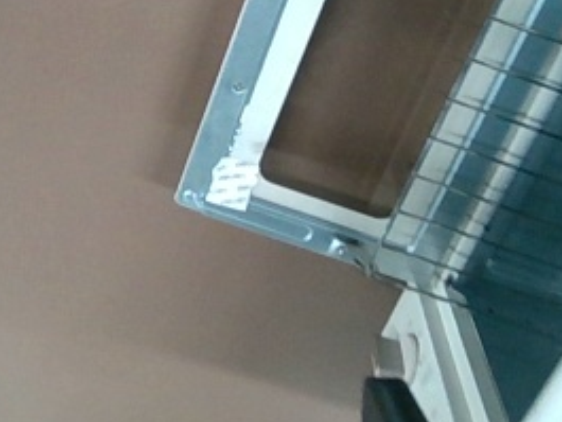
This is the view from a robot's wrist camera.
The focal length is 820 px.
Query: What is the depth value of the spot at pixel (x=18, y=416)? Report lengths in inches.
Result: 24.6 in
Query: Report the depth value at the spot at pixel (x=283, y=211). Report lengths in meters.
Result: 0.502 m
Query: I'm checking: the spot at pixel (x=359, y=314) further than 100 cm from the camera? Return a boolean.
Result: false
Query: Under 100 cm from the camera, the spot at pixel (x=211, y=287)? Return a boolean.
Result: true
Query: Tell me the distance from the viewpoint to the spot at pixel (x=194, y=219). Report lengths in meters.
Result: 0.545 m
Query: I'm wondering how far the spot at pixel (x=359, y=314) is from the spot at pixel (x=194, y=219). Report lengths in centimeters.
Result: 13.5 cm
